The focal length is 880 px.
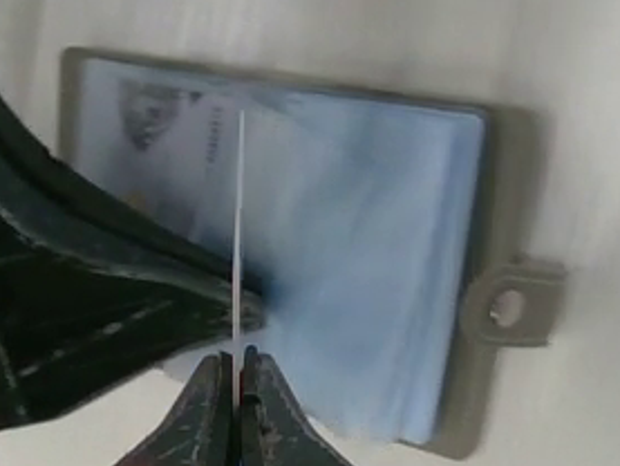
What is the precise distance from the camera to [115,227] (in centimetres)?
23.9

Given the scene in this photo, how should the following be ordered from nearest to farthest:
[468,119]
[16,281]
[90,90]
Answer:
[16,281], [468,119], [90,90]

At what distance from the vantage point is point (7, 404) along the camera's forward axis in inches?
9.27

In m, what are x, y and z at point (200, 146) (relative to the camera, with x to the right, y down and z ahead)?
(-0.035, -0.027, 0.275)

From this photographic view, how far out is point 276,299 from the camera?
27.0cm

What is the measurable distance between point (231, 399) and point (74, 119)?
20.3 cm

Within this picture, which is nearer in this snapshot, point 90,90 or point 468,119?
point 468,119

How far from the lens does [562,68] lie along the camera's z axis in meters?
0.239

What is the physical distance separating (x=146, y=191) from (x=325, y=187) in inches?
2.52

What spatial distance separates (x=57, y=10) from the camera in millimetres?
302

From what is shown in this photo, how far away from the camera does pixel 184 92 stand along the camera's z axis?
0.905 ft

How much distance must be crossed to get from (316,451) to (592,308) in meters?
0.164

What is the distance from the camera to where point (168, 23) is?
28.5cm

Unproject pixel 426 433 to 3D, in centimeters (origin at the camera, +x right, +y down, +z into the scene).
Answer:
(3.3, 5.7, 25.0)

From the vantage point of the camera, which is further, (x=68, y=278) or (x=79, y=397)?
(x=79, y=397)

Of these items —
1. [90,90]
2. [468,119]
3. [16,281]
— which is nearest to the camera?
[16,281]

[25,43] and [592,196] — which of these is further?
[25,43]

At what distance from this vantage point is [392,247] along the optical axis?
252 millimetres

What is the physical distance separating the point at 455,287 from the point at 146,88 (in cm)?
11.8

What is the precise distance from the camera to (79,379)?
0.813ft

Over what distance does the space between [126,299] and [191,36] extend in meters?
0.091

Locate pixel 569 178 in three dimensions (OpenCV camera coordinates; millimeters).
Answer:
(70, -15, 242)

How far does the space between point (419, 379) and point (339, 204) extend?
2.17 inches
